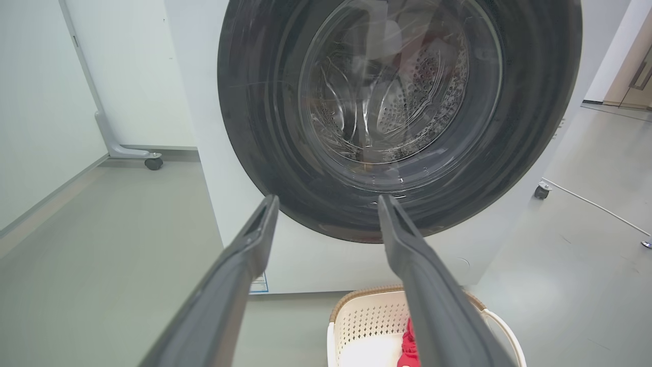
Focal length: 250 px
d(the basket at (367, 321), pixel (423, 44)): 49.9 cm.
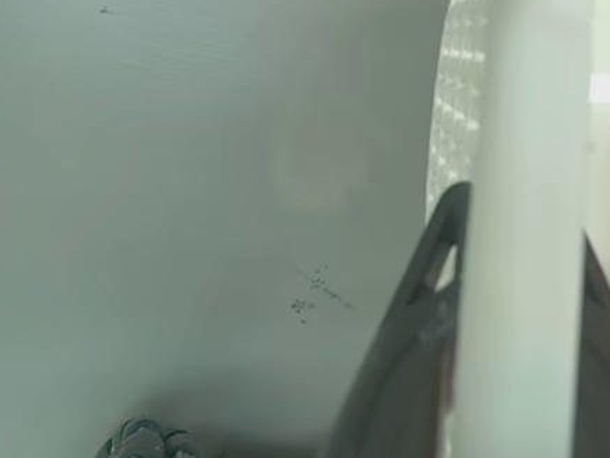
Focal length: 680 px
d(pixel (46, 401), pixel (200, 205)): 14.0 cm.
